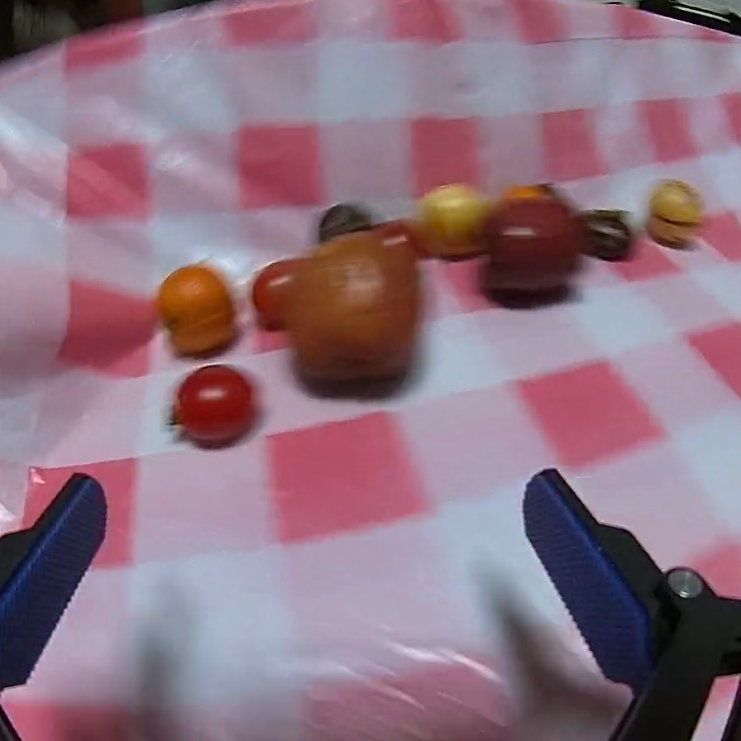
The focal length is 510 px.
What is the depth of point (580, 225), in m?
0.240
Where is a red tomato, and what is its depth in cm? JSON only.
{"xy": [215, 401], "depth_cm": 20.0}
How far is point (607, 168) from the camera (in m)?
0.332
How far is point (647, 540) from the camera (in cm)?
14.5
